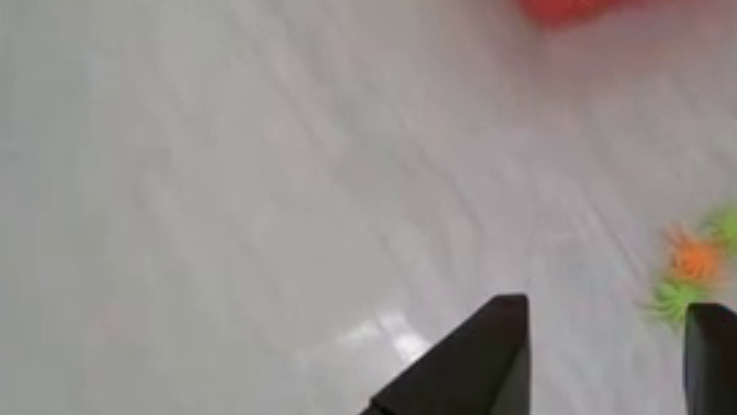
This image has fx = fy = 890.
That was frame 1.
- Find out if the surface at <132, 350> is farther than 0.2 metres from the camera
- Yep.
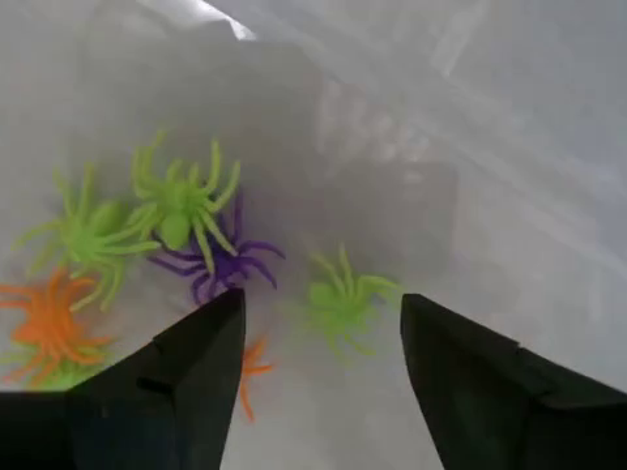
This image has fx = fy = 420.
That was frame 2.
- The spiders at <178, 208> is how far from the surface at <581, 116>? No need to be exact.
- 0.10 metres.
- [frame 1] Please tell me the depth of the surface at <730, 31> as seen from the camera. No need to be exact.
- 0.38 metres.
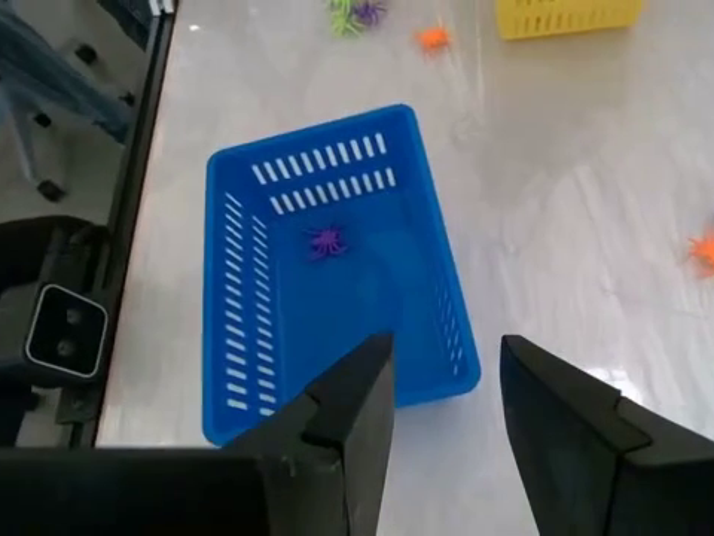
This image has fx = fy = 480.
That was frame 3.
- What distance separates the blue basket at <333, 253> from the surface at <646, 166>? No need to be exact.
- 0.19 metres.
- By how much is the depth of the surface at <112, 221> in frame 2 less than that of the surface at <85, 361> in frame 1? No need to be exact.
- 0.21 metres.
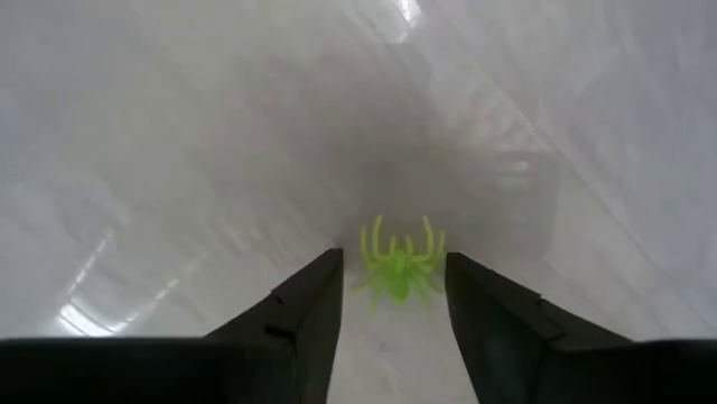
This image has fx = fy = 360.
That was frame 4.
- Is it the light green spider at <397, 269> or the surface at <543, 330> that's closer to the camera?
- The surface at <543, 330>.
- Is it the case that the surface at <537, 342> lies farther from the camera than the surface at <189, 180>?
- Nope.
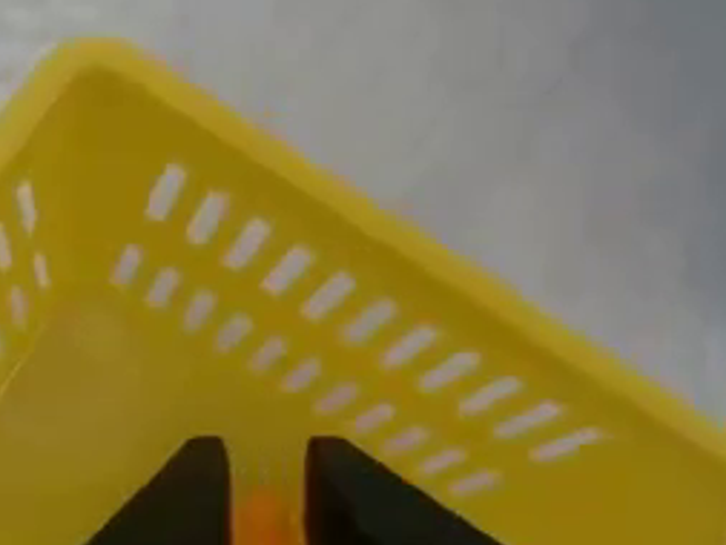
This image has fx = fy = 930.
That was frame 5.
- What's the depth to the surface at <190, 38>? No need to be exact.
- 0.19 metres.
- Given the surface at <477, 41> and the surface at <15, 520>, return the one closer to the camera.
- The surface at <15, 520>.
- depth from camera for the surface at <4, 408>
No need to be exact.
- 0.15 metres.
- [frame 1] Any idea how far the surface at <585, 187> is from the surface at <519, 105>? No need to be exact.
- 0.04 metres.
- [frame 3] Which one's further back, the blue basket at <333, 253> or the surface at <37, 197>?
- The surface at <37, 197>.
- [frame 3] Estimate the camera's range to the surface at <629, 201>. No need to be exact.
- 0.26 metres.
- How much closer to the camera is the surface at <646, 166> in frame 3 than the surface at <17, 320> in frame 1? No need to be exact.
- 0.05 metres.
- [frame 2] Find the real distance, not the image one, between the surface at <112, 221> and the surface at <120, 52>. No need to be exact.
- 0.04 metres.
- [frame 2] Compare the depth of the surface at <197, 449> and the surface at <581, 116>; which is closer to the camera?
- The surface at <197, 449>.
